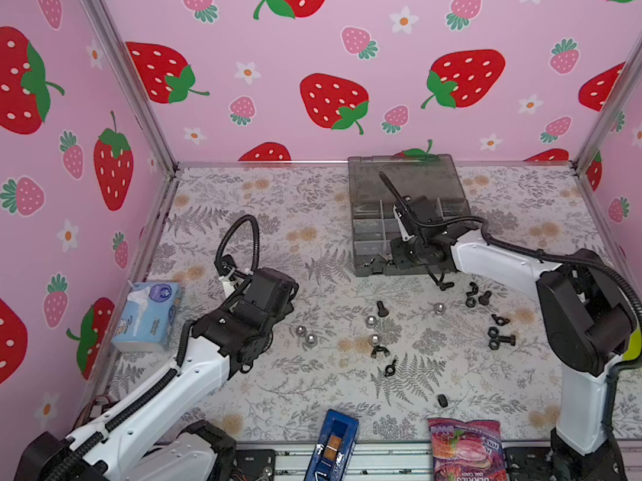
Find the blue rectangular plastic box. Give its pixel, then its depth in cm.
(326, 464), 71.2 cm
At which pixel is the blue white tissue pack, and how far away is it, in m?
(145, 319), 0.867 m
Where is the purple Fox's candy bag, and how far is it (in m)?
(470, 475), 0.728 m
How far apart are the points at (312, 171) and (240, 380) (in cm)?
58.4
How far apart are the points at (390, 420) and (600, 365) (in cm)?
42.6
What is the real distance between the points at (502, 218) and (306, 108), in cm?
58.3
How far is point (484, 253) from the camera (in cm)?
64.0
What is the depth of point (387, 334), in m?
0.919
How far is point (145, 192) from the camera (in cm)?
119.4
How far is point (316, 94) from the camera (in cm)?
110.7
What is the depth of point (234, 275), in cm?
71.3
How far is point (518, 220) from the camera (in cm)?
111.0
